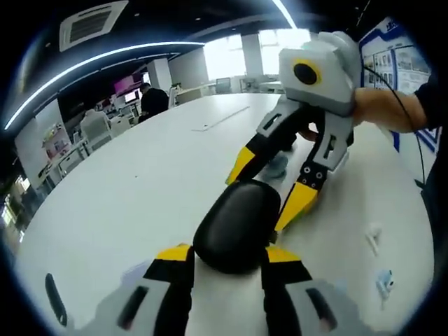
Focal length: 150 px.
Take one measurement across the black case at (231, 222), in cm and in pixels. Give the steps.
Actual size: about 5.3 cm
Opposite edges: (207, 212), (269, 238)
Size in the image = sqrt((269 - 207)^2 + (238 - 212)^2) = 67 px
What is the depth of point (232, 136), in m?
0.328
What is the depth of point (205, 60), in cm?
418.9
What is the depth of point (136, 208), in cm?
18.7
